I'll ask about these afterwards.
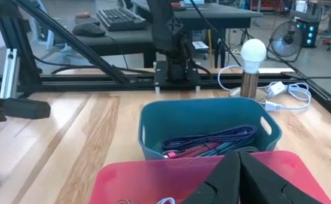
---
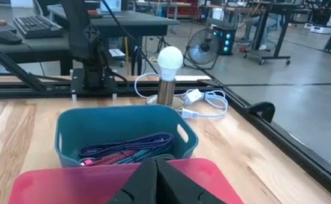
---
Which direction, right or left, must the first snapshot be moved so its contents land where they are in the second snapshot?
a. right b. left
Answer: b
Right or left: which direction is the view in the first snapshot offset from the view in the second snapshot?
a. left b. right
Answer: a
